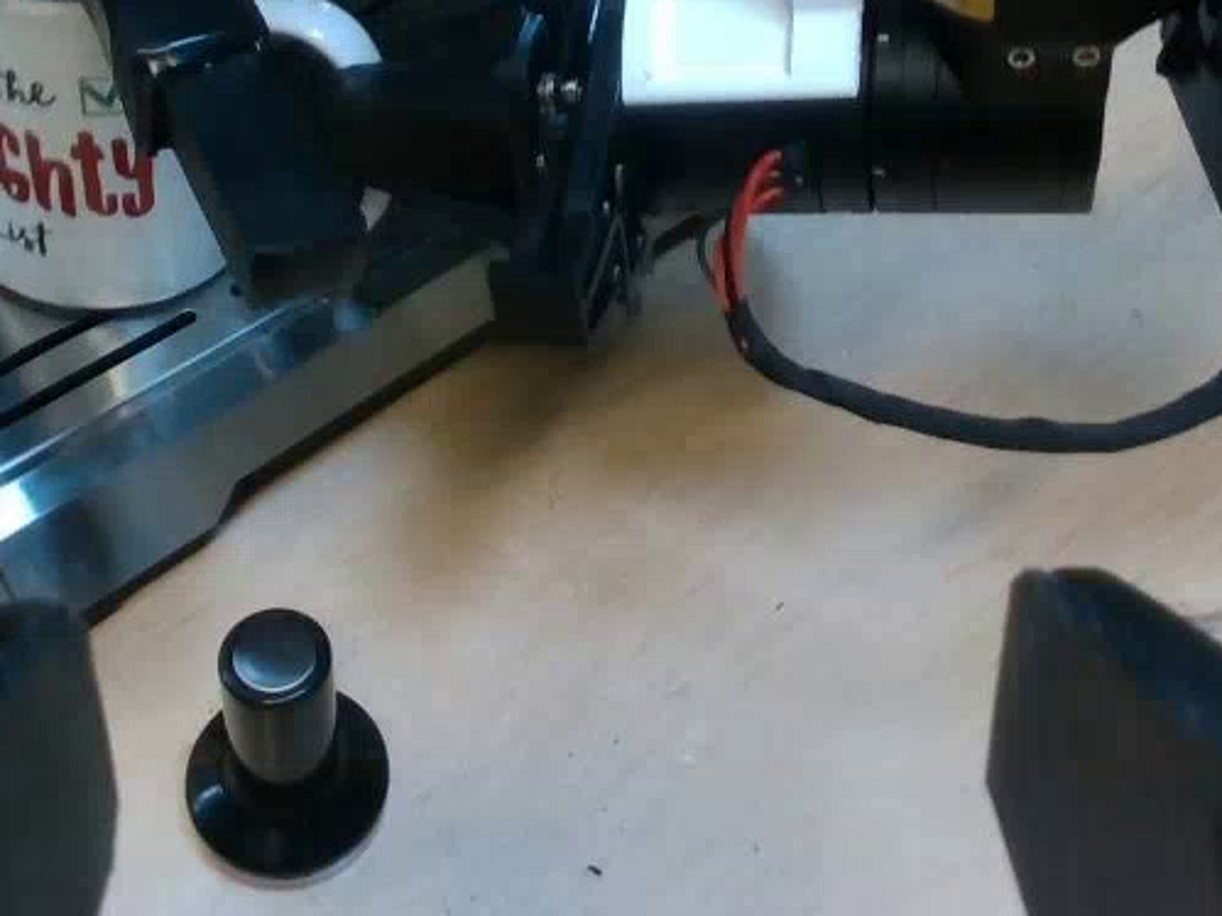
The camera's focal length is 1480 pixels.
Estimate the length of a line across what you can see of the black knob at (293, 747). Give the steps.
Real size ≈ 4.7 cm
Edge pixels: (206, 724), (388, 774)
Size in the image = √((388 − 206)² + (774 − 724)²) = 189 px
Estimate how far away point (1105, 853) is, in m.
0.102
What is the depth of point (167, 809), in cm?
36.8
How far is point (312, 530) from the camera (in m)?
0.424
